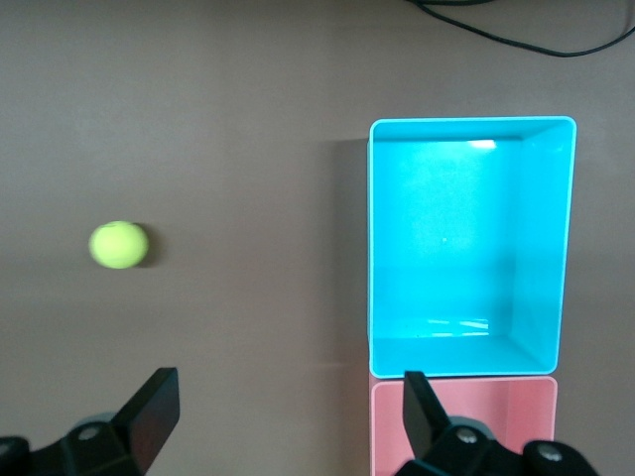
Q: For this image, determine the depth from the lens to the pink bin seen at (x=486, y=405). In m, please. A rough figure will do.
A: approximately 0.59 m
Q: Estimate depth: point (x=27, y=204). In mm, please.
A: approximately 555 mm
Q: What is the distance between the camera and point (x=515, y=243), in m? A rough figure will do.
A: approximately 0.56 m
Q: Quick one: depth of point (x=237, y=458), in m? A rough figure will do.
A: approximately 0.61 m
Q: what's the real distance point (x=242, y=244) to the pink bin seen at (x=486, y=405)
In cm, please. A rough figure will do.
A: approximately 45 cm
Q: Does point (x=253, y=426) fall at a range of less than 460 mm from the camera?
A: nope
